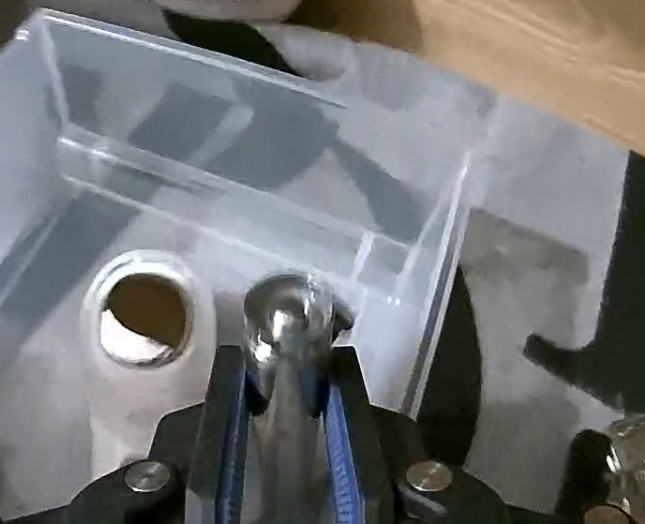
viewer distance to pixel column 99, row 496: 2.8 in
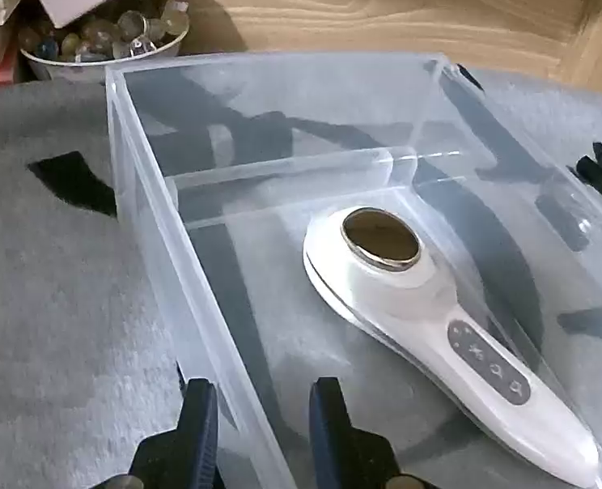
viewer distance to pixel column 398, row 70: 8.4 in
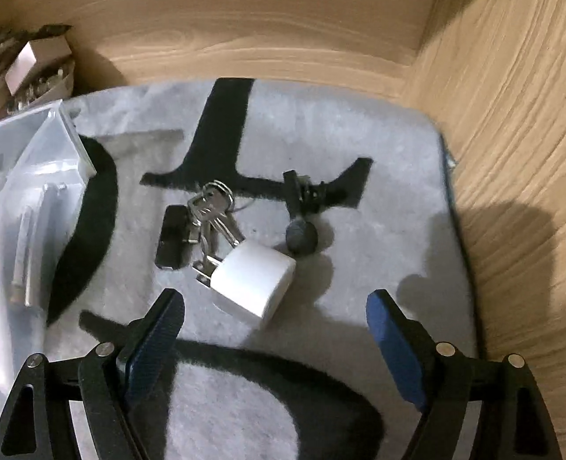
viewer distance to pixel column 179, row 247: 6.4 in
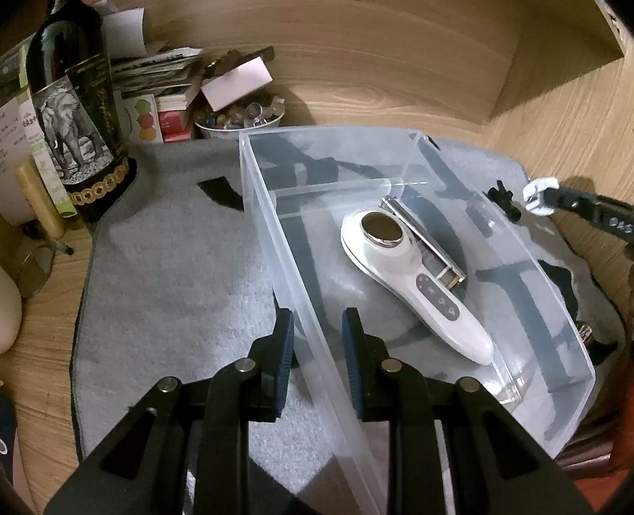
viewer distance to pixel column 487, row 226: 6.5 in
